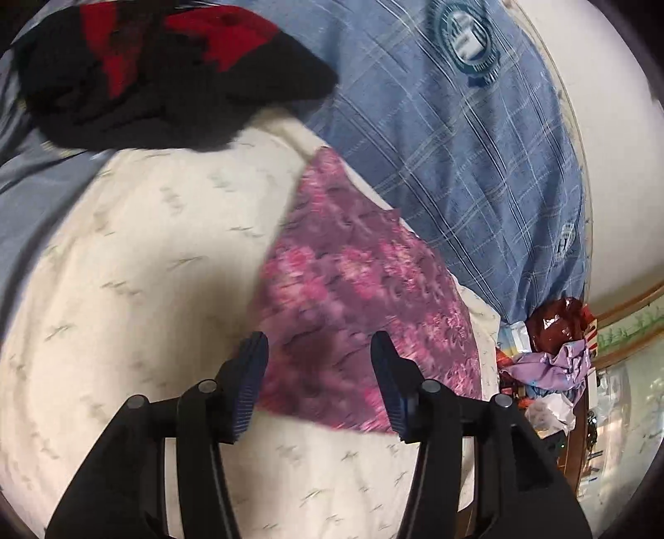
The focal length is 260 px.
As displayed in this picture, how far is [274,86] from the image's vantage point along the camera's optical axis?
8.03 inches

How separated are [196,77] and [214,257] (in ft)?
0.550

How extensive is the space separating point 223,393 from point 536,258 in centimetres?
65.6

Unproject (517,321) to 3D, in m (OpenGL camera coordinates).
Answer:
(0.616, -0.157, -0.614)

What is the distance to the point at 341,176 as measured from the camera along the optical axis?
0.285 meters

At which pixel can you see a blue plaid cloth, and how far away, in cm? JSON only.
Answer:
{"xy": [477, 158], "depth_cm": 31.2}

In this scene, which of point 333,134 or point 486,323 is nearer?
point 333,134

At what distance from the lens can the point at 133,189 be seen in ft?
0.440

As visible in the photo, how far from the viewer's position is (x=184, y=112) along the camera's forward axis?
0.529 ft

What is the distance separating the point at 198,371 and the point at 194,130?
0.188 metres

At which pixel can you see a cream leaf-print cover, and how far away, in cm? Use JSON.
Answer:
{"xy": [137, 290], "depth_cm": 11.9}

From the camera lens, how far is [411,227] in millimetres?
397

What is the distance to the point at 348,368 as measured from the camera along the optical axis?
0.632ft

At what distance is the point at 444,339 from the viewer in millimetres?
306

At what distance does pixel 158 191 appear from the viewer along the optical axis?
0.478 ft

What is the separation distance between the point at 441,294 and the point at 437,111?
0.860 ft

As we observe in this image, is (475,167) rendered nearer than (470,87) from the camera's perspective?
No

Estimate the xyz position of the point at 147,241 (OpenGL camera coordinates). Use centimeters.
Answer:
(-10.9, 1.9, -13.2)

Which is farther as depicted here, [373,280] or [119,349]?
[373,280]
